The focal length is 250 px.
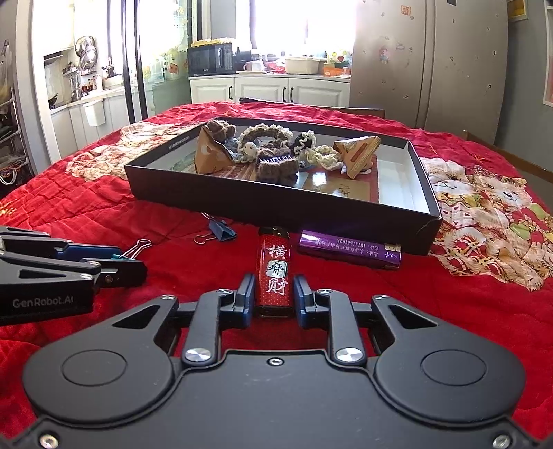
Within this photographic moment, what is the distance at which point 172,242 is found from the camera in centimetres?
21.0

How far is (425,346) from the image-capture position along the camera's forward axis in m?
0.053

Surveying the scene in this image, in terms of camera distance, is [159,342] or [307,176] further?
[307,176]

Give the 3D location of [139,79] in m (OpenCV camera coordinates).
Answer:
(-1.019, -1.040, 1.550)

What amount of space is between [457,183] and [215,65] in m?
2.061

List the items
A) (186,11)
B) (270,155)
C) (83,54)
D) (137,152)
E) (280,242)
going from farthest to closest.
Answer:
1. (83,54)
2. (186,11)
3. (137,152)
4. (270,155)
5. (280,242)

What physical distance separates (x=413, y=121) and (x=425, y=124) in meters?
0.073

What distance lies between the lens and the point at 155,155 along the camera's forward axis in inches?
11.88

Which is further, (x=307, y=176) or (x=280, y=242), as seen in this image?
(x=307, y=176)

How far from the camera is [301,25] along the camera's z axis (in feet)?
5.839

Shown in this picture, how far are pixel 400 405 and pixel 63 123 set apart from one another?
13.287 ft

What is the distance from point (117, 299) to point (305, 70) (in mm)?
1953

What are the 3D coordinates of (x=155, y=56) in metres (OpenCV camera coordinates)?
(-0.999, -1.344, 1.681)

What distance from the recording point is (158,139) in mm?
457

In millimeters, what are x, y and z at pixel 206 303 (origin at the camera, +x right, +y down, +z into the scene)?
(-23, 30, 84)

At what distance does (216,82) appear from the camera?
73.32 inches

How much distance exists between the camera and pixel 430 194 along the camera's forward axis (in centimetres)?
20.7

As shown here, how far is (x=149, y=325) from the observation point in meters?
0.065

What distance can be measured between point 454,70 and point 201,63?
74.27 inches

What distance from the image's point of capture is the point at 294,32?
1834mm

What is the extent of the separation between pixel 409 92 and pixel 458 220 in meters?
1.232

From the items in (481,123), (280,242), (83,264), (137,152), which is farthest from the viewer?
(481,123)

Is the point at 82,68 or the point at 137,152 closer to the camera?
the point at 137,152
